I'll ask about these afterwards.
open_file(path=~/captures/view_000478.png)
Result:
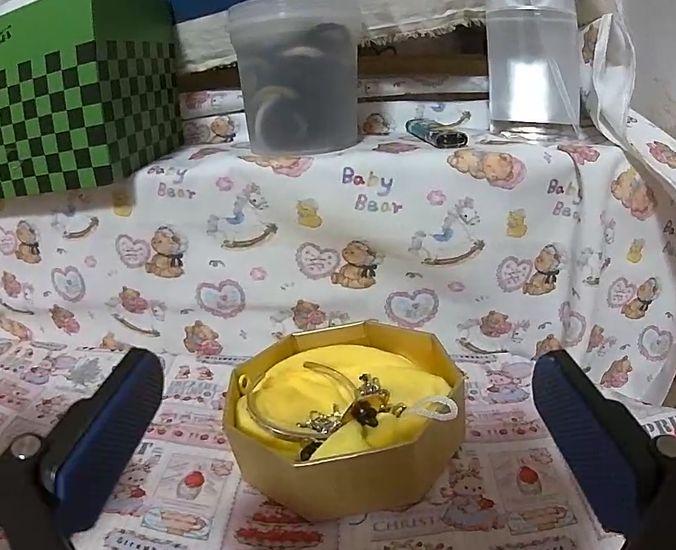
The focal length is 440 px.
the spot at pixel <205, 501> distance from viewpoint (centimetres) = 19.4
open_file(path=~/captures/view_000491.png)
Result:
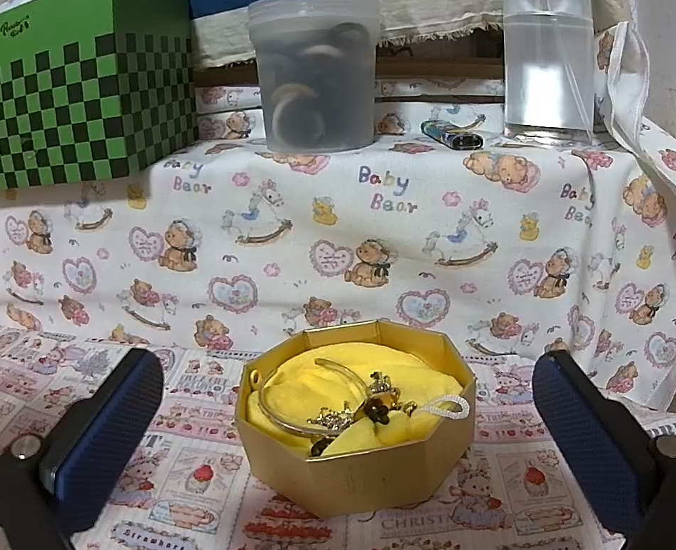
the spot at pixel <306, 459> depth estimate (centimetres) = 16.9
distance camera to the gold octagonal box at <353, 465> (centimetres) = 17.1
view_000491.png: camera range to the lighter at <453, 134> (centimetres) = 27.0
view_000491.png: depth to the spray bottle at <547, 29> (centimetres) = 24.9
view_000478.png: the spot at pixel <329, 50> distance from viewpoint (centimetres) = 24.7
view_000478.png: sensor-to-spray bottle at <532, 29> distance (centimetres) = 25.0
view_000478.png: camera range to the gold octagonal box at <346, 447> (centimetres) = 17.9
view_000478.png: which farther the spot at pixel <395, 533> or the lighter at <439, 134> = lighter at <439, 134>
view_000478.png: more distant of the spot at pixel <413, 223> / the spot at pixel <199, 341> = spot at pixel <199, 341>
